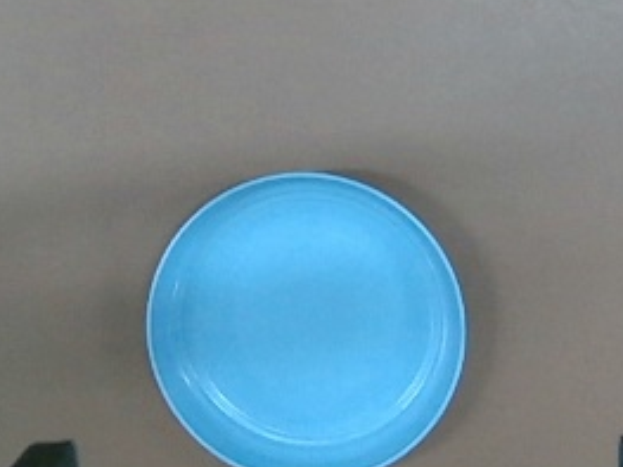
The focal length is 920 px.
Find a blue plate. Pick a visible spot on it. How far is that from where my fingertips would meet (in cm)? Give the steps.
Where the fingertips would meet: at (352, 451), depth: about 16.4 cm
Blue plate: at (304, 297), depth: about 58.2 cm
Ahead = object depth - fingertip depth = 58.2 - 16.4 = 41.8 cm
Right of the fingertips: about -5.8 cm
Down from the fingertips: about 5.4 cm
Total distance = sqrt(ahead^2 + right^2 + down^2) = sqrt(41.8^2 + (-5.8)^2 + 5.4^2) = 42.5 cm
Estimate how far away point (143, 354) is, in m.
0.60
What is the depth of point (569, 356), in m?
0.58
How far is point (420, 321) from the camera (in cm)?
57.7
